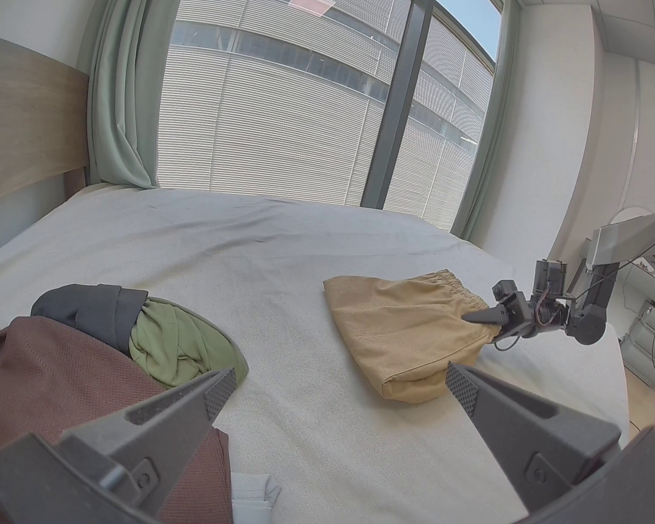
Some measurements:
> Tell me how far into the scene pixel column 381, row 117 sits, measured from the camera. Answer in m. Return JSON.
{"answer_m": 1.332}
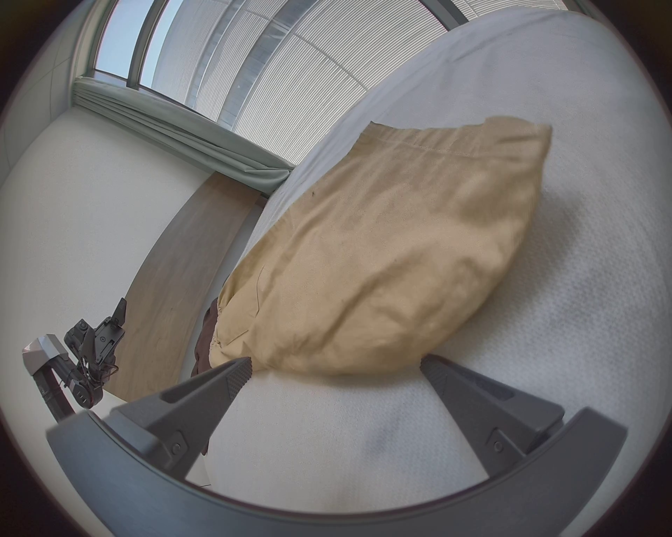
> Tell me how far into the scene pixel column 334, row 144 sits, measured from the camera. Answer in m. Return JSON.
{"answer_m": 0.459}
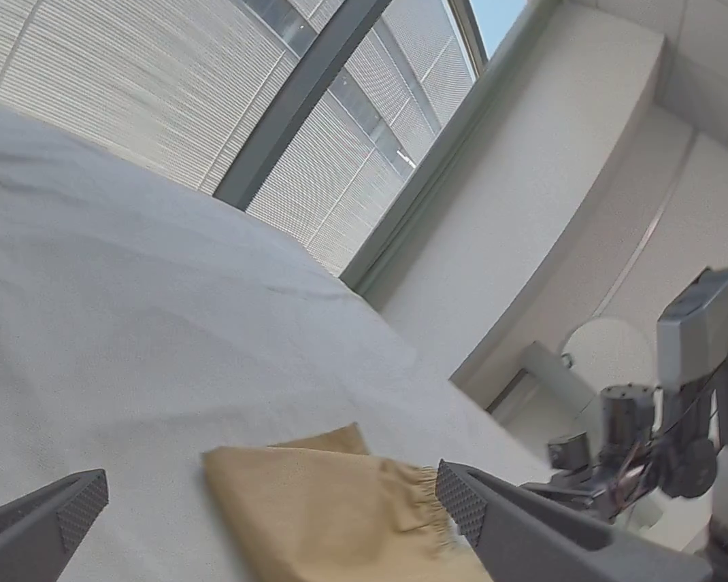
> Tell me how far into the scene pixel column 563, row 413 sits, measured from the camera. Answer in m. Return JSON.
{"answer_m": 2.351}
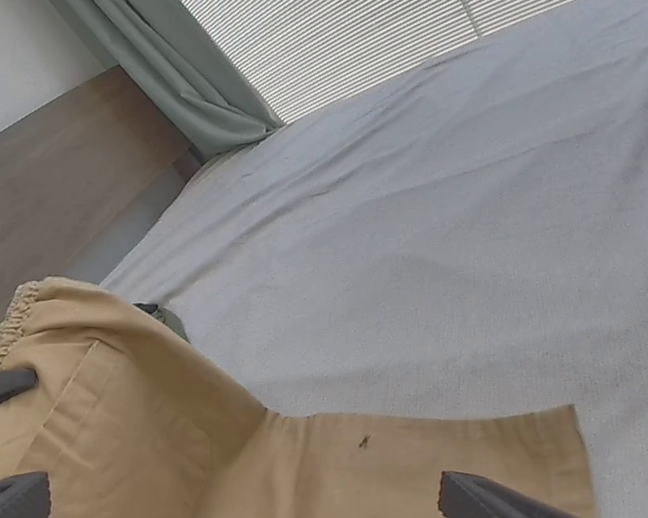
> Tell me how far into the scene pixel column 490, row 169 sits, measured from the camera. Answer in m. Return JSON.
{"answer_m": 0.477}
